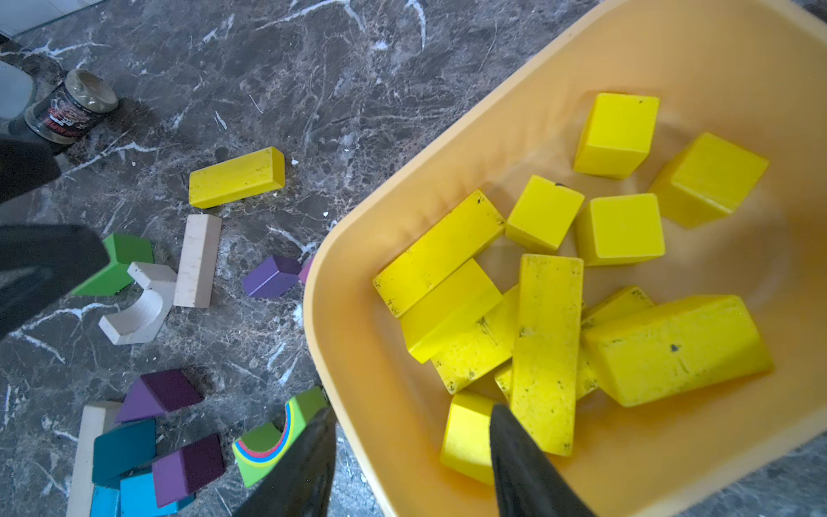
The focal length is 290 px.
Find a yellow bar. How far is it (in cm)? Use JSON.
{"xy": [251, 175], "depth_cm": 24.3}
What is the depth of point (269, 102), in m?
0.270
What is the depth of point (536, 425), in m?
0.145
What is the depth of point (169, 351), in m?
0.258
